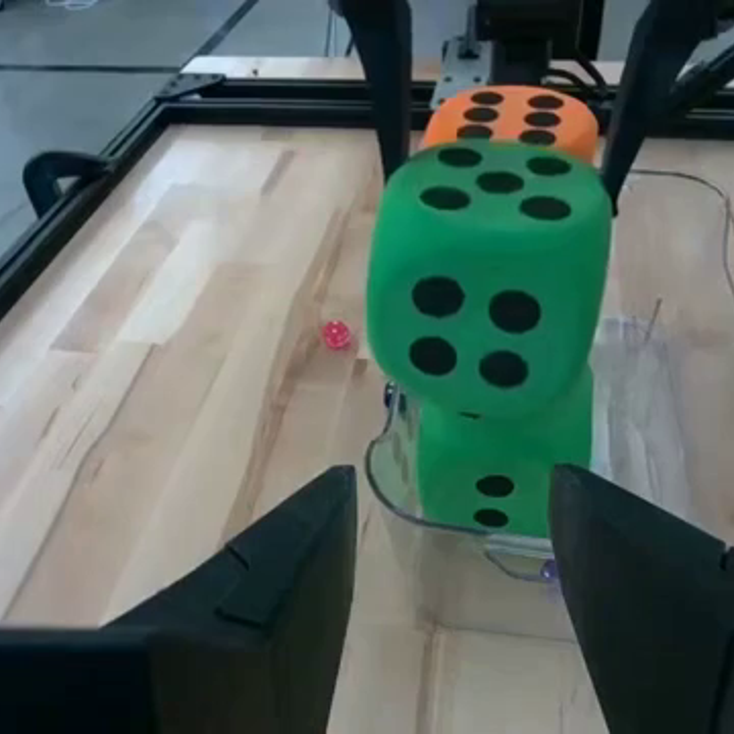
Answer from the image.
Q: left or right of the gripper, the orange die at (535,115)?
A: right
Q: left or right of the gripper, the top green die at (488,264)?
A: right
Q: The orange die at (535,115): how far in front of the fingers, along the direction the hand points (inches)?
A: 9.7
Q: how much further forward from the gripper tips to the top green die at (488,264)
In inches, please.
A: 4.4
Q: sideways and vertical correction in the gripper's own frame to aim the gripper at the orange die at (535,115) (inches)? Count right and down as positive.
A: (2.2, -2.5)
